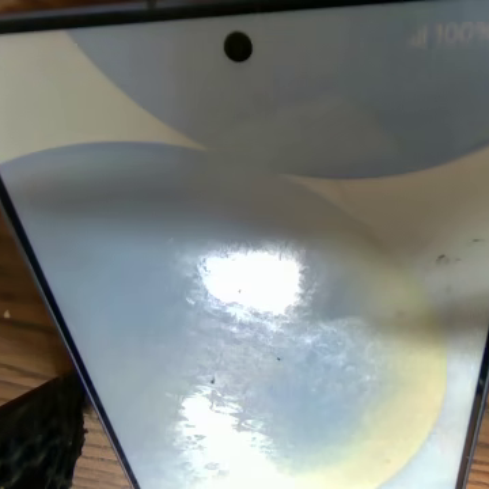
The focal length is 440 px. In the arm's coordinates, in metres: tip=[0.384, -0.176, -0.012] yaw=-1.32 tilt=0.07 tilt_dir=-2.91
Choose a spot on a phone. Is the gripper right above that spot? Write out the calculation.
Phone: pixel (260, 158)
Going straight down, the gripper lands at: (291, 401)
Gap right in the picture ≈ -0.005 m
Gap up in the picture ≈ 0.056 m
Picture right, in the arm's axes = (cos(yaw), sin(yaw)) = (cos(-1.32), sin(-1.32)) = (0.248, -0.969)
Picture up, in the arm's axes = (-sin(yaw), cos(yaw)) = (0.969, 0.248)
Move = gap right × picture right + gap up × picture up = -0.005 × (0.248, -0.969) + 0.056 × (0.969, 0.248) = (0.053, 0.019) m
Target = tip + move = (0.384, -0.176) + (0.053, 0.019) = (0.437, -0.157) m
Distance to move = √(0.053² + 0.019²) = 0.056 m
Lined up (within 0.02 m)? 0.056 ≥ 0.02, so no
